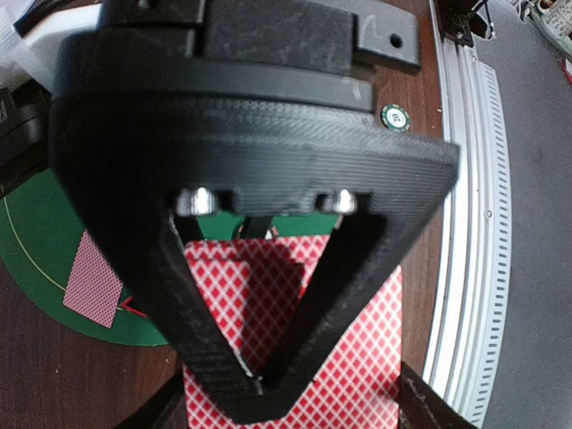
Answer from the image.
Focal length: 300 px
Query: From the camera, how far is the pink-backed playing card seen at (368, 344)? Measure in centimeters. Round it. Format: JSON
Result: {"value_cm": 8}
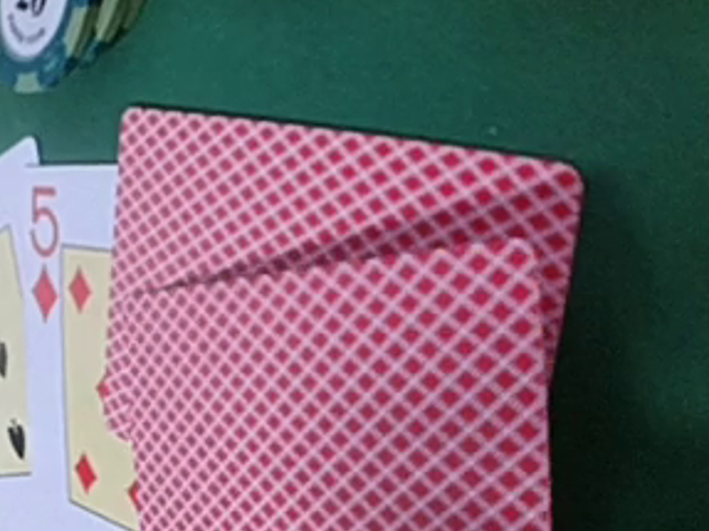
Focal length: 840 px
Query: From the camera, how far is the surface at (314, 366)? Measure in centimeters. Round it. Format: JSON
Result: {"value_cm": 12}
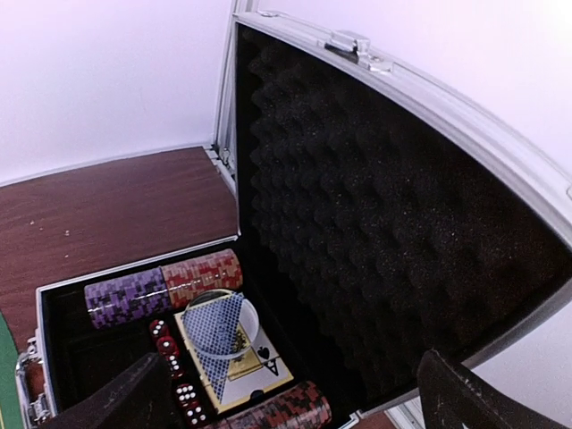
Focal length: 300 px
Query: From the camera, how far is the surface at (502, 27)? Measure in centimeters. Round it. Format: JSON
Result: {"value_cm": 14}
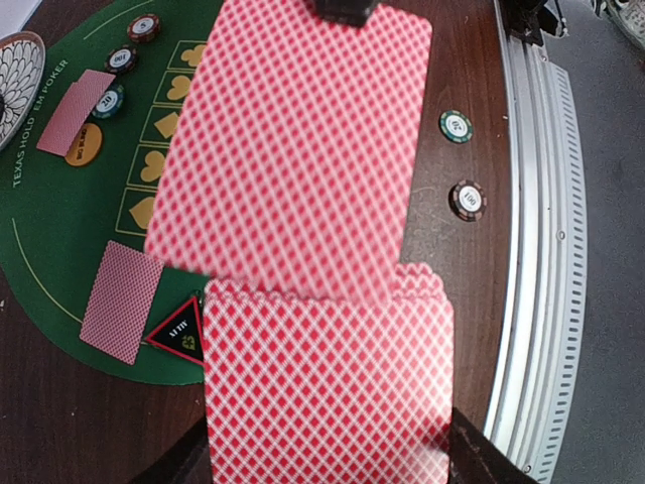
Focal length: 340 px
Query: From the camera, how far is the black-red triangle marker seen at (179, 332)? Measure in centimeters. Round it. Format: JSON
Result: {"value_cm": 26}
